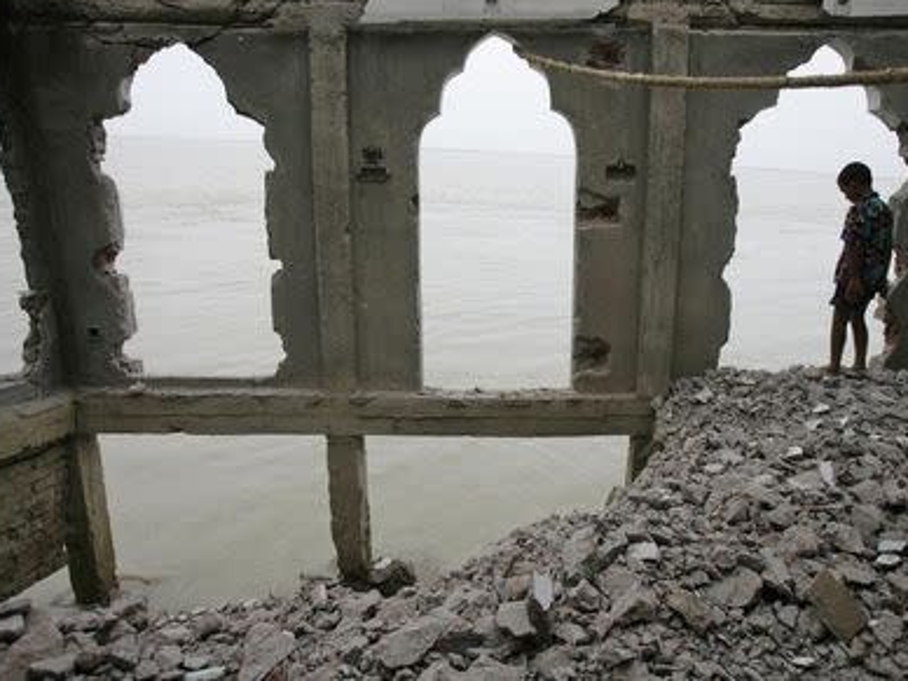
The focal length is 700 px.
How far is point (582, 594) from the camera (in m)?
2.85
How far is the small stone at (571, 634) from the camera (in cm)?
269.3
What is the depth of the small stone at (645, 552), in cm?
308.2
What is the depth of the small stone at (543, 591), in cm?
284.2
